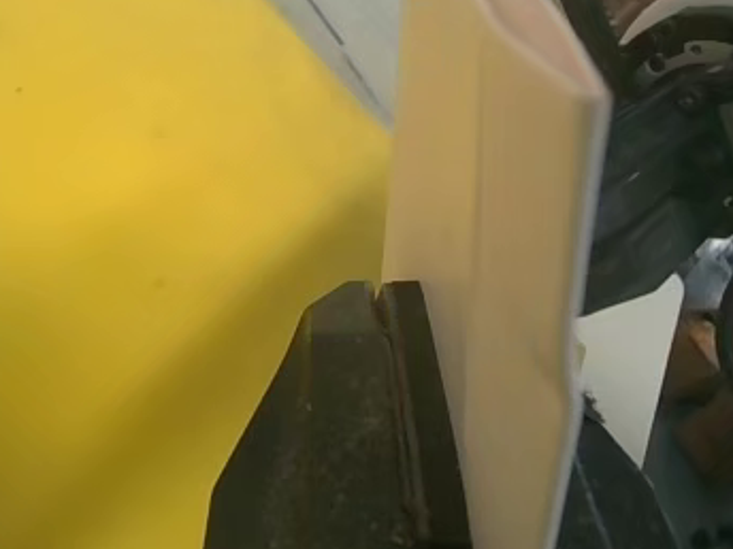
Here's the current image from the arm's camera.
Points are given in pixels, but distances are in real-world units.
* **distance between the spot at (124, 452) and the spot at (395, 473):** 17 centimetres
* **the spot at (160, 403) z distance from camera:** 23 centimetres
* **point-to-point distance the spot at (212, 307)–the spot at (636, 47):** 15 centimetres
